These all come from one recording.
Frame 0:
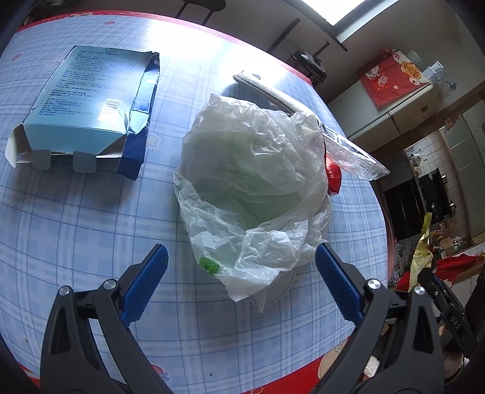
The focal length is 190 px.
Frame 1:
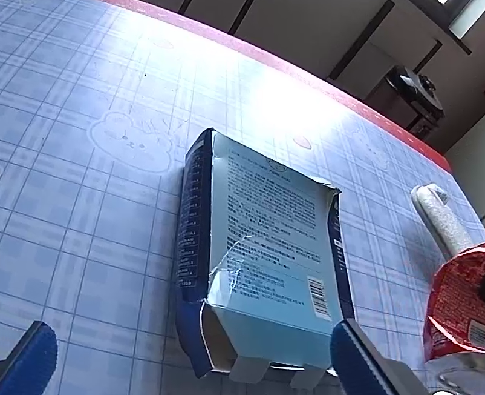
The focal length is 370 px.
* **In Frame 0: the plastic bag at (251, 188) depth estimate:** 137 millimetres
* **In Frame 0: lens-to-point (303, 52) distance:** 897 millimetres
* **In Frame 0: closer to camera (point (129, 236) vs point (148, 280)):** point (148, 280)
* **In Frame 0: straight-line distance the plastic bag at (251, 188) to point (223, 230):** 38 millimetres
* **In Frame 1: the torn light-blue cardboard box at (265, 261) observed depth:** 225 millimetres
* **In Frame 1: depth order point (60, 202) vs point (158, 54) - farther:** point (158, 54)
